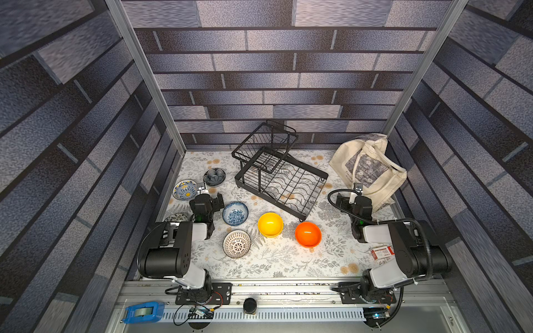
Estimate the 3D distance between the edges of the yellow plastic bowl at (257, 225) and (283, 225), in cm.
11.5
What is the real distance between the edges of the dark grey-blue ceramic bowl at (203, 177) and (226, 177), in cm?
12.3
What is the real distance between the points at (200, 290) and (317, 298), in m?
0.426
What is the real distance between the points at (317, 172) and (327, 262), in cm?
43.8
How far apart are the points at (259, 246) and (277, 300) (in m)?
0.211
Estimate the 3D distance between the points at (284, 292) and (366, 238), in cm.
37.1
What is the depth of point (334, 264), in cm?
82.5
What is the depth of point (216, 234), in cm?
90.4
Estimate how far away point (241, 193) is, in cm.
104.2
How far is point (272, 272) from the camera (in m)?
0.804
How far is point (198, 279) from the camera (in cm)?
62.9
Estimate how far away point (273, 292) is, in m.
0.770
